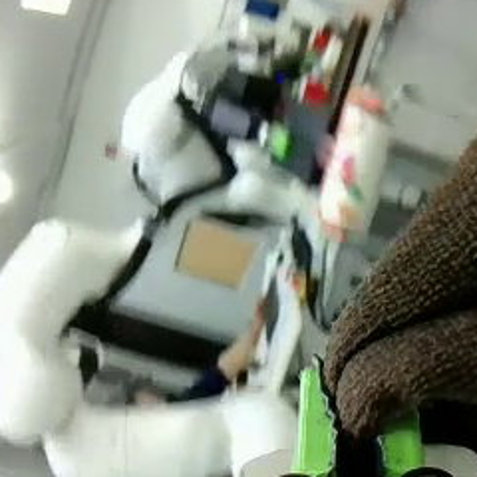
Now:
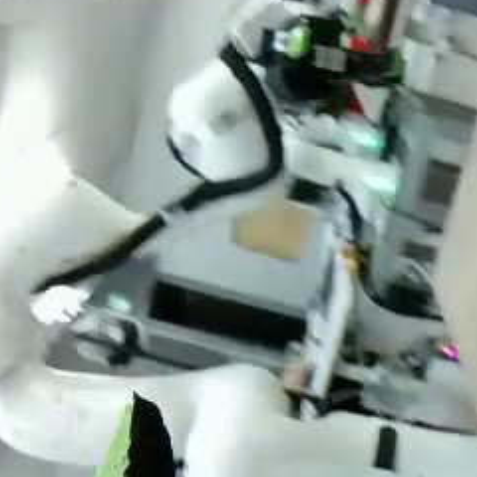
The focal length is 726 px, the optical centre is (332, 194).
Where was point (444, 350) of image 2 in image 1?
hidden
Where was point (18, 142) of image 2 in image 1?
out of view
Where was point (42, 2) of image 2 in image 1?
out of view
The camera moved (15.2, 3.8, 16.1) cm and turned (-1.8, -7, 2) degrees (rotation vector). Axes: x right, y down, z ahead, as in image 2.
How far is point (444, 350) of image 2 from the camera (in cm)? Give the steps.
Same point in image 1: hidden, so can't triangulate
Depth ≈ 253.6 cm
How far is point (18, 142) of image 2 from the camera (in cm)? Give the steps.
Same point in image 1: out of view, so can't triangulate
Depth ≈ 375.5 cm
